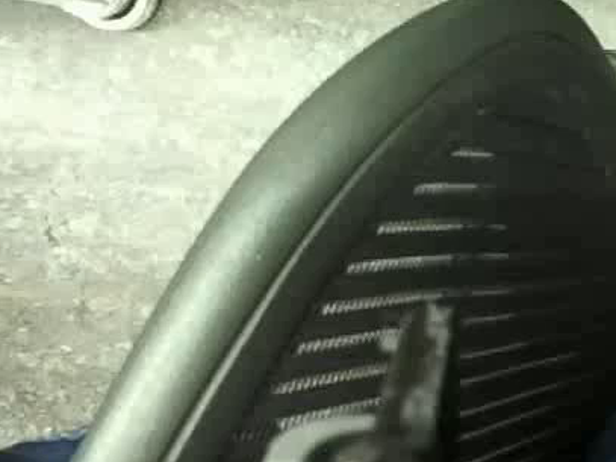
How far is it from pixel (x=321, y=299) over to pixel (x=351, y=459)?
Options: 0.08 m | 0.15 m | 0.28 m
0.15 m
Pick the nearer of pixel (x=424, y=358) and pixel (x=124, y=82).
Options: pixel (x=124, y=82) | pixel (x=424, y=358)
pixel (x=424, y=358)
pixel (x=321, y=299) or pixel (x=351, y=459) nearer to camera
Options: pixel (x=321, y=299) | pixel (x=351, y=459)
pixel (x=351, y=459)
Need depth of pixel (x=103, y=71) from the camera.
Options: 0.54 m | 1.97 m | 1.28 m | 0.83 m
1.28 m
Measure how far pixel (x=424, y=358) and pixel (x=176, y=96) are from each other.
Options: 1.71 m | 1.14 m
1.14 m
